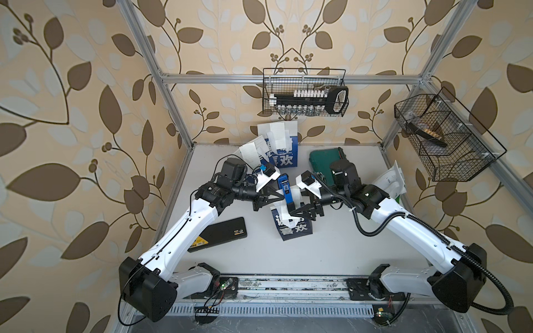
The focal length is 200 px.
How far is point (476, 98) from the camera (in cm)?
70.0
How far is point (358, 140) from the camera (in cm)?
124.7
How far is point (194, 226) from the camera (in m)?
0.47
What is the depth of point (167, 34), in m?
0.81
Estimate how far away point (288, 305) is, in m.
0.72
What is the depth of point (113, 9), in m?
0.70
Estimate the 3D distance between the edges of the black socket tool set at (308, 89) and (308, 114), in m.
0.11
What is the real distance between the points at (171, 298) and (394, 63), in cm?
114.2
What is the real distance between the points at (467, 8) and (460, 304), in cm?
93.3
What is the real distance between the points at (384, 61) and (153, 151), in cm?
108.8
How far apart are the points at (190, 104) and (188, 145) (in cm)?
28.0
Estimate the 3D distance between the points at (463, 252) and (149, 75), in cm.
119.2
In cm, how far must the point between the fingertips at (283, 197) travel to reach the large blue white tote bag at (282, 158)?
40.9
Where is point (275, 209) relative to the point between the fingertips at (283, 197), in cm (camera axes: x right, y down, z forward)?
-2.7, 5.1, 5.0
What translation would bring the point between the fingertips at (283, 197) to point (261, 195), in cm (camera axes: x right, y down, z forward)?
-7.1, -1.8, -7.8
